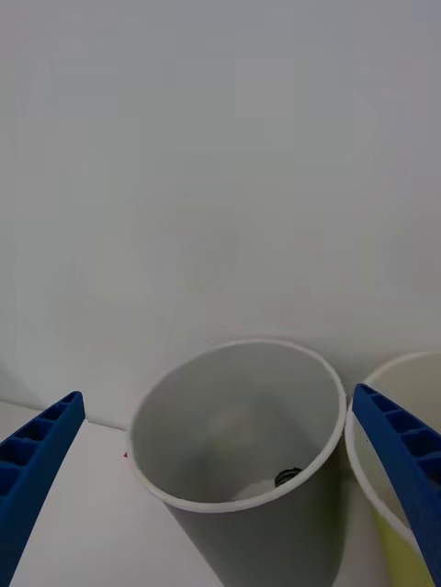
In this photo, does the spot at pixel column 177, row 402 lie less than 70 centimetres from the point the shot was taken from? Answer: yes
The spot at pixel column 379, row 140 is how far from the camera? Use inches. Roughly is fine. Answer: 11 inches.
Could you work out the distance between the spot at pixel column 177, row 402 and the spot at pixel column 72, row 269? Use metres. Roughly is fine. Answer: My estimate is 0.24 metres.
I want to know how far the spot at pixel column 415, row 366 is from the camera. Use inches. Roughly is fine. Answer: Its depth is about 13 inches.
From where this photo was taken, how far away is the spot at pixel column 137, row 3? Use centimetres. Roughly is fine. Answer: Approximately 30 centimetres.
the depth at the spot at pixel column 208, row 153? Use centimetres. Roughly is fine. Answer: Looks like 34 centimetres.
